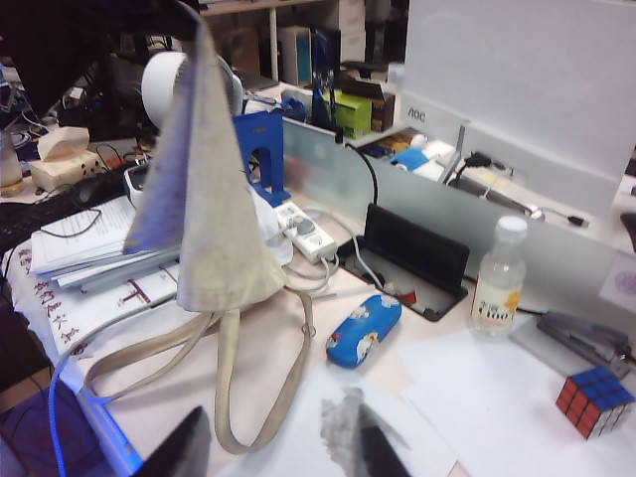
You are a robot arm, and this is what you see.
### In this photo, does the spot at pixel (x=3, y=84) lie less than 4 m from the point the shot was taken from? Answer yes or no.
yes

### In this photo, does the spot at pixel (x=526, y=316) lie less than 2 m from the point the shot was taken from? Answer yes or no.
yes

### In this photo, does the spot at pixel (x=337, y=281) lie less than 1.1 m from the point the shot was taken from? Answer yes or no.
yes

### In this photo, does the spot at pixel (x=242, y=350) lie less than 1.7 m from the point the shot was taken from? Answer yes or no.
yes

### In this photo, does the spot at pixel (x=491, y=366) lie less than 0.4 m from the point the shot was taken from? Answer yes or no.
no

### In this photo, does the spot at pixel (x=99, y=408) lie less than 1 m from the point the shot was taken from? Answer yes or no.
yes

